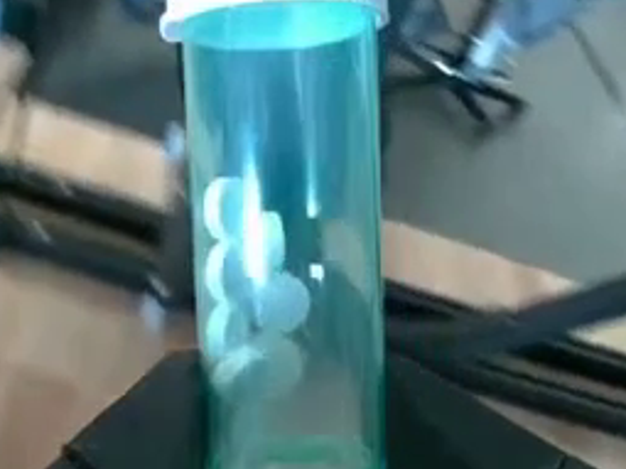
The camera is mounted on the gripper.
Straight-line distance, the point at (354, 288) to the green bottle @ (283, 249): 0.01 metres.
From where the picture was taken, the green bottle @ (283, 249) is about 0.10 metres away.
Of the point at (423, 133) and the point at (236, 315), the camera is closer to the point at (236, 315).
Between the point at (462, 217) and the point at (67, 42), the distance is 1.31 metres.
